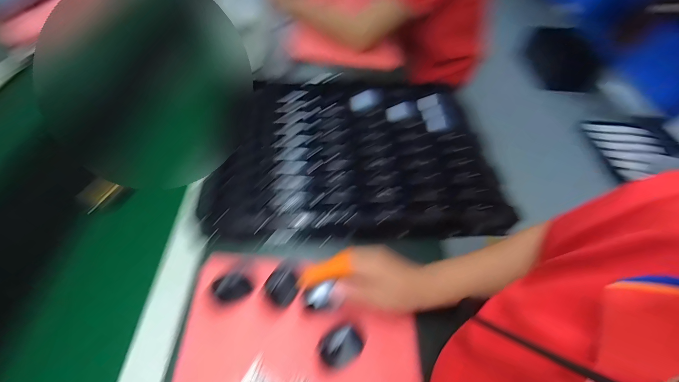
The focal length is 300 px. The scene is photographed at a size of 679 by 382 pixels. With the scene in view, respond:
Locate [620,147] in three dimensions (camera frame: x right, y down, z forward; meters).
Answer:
(1.622, -0.250, 1.702)

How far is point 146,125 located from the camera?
0.589m

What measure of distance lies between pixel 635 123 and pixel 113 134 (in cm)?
266.0

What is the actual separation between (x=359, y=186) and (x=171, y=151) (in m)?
0.411

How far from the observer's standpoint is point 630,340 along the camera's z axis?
150 millimetres

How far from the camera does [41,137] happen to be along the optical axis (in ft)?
1.691

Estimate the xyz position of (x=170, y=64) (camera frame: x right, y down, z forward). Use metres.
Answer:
(-0.325, -0.244, 0.568)

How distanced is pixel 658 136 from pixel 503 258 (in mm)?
2129

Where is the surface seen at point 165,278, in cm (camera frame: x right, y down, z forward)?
(-21.5, 10.8, 36.4)

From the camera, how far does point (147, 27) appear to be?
1.754 ft

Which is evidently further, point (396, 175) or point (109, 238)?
point (109, 238)

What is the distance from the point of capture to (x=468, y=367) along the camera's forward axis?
24.3cm

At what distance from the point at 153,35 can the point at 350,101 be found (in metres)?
0.379

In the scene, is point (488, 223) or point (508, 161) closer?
point (488, 223)

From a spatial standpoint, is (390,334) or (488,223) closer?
(390,334)

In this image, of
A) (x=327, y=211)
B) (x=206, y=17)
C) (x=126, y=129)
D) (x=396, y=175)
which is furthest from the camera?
(x=126, y=129)

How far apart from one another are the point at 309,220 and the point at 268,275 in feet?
0.312

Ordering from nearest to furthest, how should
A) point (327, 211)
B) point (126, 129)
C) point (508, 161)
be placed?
point (327, 211)
point (126, 129)
point (508, 161)

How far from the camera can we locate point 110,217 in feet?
1.847

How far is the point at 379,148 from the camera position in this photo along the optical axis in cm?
51.3

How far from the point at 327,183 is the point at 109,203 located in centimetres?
44.1

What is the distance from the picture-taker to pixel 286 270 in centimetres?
36.4

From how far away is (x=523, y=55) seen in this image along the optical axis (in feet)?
7.118
